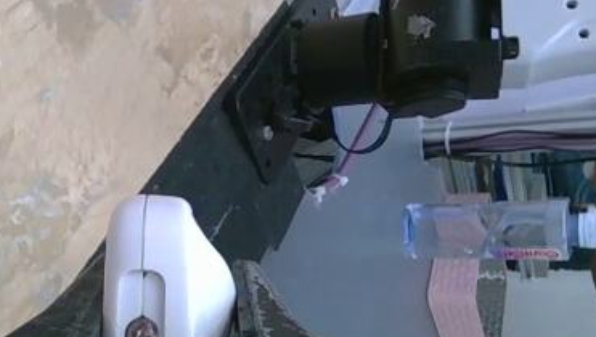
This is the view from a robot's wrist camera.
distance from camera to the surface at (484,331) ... 84.0 centimetres
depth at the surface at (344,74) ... 46.7 centimetres
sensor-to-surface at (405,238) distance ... 74.4 centimetres
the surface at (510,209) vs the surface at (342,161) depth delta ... 12.9 centimetres
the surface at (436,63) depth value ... 41.5 centimetres
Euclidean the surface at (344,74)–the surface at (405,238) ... 31.8 centimetres
